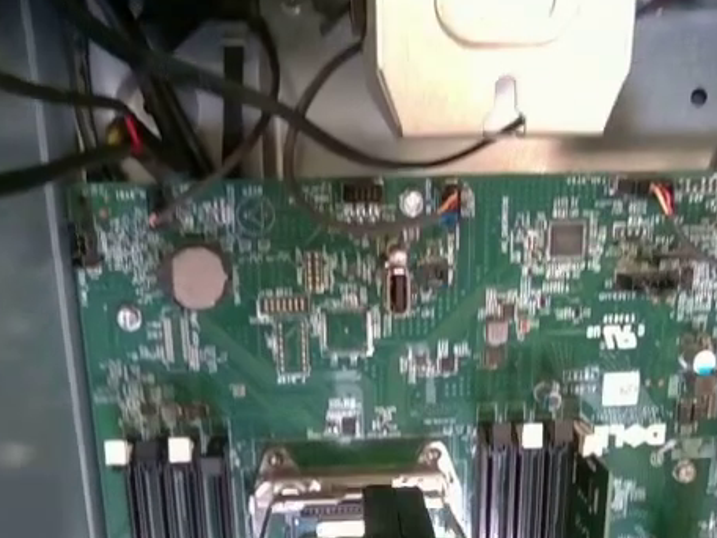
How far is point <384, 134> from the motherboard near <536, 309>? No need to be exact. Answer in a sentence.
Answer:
The straight-line distance between point <384, 134> and the motherboard near <536, 309> is 0.08 metres.
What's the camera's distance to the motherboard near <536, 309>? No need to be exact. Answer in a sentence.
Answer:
From the lens, the motherboard near <536, 309> is about 0.21 metres away.
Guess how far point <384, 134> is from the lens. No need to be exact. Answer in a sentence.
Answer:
Point <384, 134> sits 0.22 metres from the camera.
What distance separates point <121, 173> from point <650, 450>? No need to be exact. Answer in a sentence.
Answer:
Point <121, 173> and point <650, 450> are 0.21 metres apart.
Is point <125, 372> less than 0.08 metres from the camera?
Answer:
no
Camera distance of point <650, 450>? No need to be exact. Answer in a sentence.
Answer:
The photo places point <650, 450> at a depth of 0.22 metres.
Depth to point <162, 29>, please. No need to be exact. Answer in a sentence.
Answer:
Point <162, 29> has a depth from the camera of 0.20 metres.
